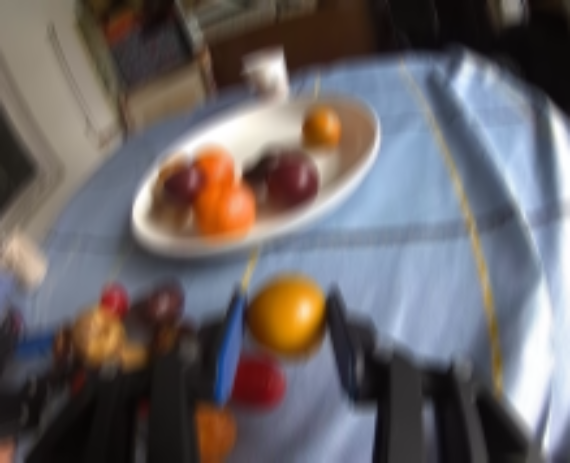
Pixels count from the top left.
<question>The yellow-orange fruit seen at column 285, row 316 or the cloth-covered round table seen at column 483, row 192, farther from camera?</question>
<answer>The cloth-covered round table.</answer>
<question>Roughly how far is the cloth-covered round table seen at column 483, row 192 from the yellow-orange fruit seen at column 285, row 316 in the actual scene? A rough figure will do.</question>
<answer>About 17 centimeters.</answer>
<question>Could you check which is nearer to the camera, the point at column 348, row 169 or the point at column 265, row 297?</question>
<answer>The point at column 265, row 297.</answer>
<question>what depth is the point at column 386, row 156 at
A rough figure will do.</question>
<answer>About 24 centimeters.</answer>
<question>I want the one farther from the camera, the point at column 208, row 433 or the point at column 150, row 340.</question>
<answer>The point at column 150, row 340.</answer>
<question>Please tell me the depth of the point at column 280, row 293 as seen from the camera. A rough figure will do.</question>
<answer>About 11 centimeters.</answer>
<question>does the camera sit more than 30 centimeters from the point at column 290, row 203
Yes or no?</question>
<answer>No.</answer>
